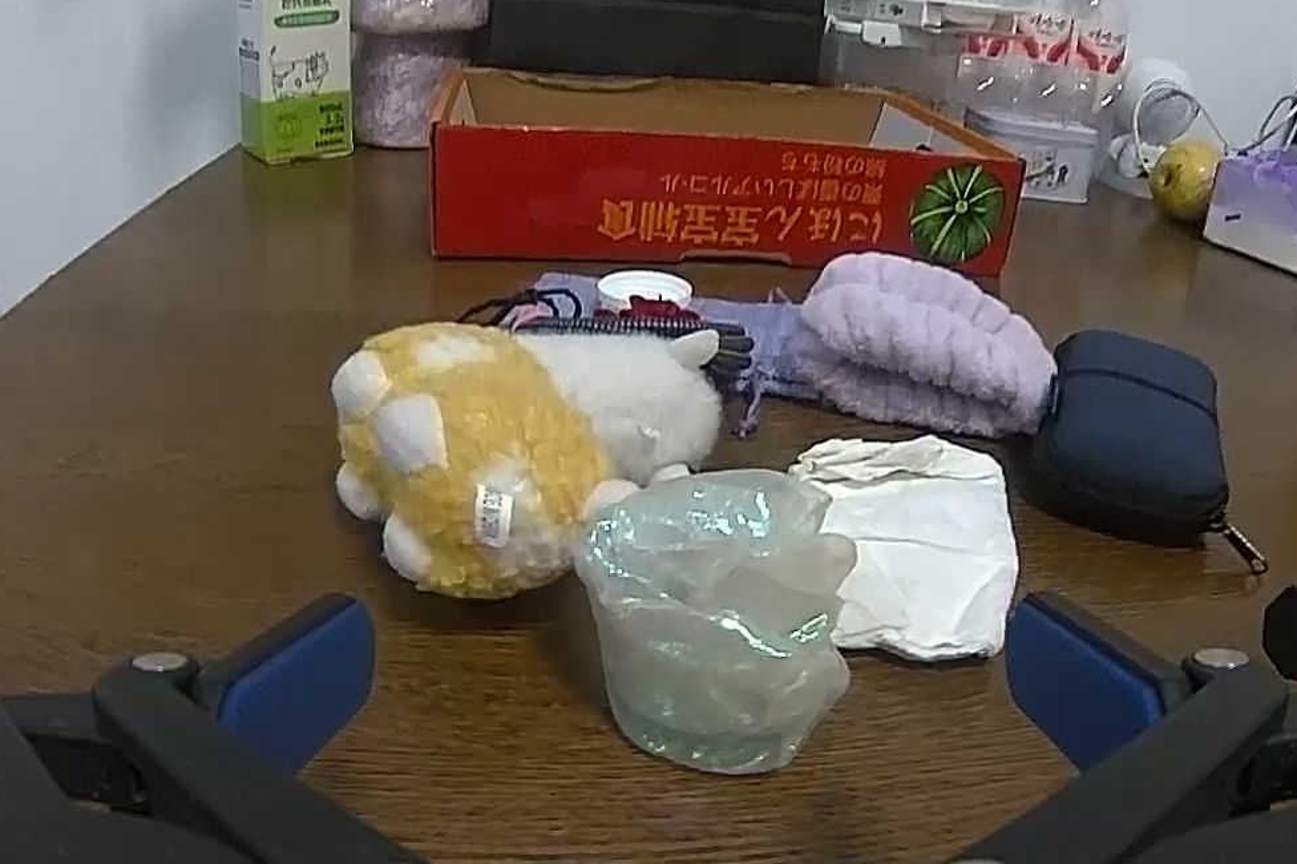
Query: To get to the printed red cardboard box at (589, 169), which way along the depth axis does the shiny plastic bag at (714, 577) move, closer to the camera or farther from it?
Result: farther
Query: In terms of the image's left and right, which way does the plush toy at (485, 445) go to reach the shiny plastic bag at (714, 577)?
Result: right
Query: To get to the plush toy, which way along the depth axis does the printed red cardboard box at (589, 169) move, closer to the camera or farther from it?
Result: closer
